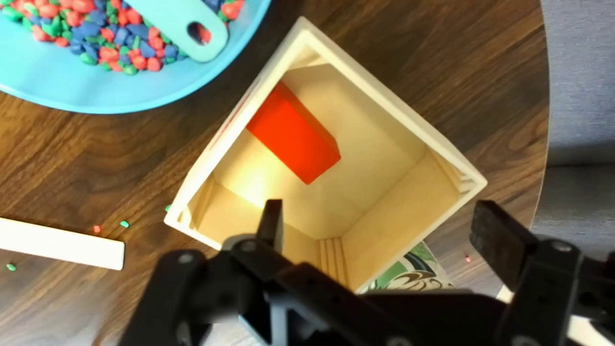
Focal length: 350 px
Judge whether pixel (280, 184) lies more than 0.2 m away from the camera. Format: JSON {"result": true}
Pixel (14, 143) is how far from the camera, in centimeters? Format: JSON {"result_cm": 24.2}
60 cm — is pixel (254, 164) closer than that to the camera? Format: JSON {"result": true}
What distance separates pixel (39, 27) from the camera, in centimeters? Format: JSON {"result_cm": 17.2}
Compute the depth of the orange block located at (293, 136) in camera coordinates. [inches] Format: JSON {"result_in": 8.5}
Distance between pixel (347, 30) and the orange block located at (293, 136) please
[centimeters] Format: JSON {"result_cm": 7.2}
